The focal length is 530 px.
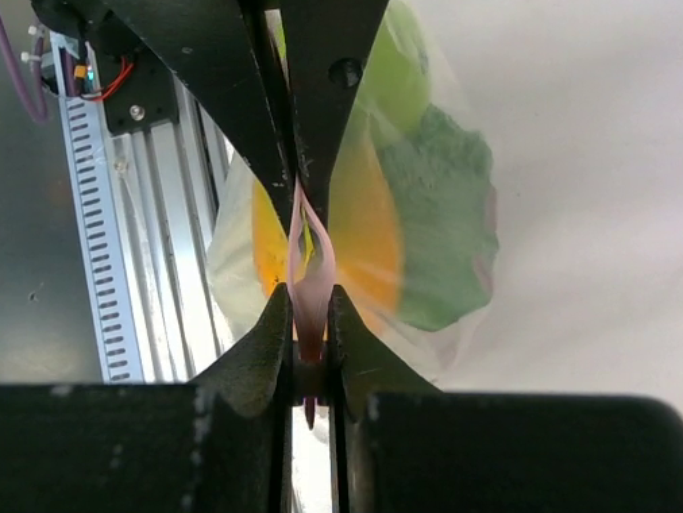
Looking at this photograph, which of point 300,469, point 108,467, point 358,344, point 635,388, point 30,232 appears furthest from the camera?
point 30,232

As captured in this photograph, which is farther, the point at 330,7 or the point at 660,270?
the point at 660,270

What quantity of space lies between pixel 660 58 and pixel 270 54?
0.436 meters

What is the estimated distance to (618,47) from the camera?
1.452 ft

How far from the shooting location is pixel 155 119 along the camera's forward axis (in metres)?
0.481

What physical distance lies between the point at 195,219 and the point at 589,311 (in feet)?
1.129

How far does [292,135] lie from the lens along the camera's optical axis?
14.9 centimetres

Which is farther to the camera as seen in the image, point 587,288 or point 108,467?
point 587,288

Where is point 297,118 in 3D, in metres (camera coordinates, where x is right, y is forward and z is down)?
(-0.011, 0.130, -0.034)

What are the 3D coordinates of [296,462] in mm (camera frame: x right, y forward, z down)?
(-5, 64, 25)

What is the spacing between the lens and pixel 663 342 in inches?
16.51

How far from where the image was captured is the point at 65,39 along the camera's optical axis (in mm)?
503

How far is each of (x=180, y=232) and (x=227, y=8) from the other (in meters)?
0.403

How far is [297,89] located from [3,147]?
0.515 m

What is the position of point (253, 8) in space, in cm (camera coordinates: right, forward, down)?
(-1.8, 10.2, -4.9)

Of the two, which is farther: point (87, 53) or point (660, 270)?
point (87, 53)

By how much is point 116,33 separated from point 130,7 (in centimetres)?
43.1

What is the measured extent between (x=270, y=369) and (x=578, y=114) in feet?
1.419

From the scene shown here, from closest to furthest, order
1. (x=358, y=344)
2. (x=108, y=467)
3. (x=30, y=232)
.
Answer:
(x=108, y=467)
(x=358, y=344)
(x=30, y=232)

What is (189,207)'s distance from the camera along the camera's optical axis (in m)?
0.478

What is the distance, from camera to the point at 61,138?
0.500 metres

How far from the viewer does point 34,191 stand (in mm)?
499

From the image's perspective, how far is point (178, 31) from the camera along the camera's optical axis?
0.099 meters
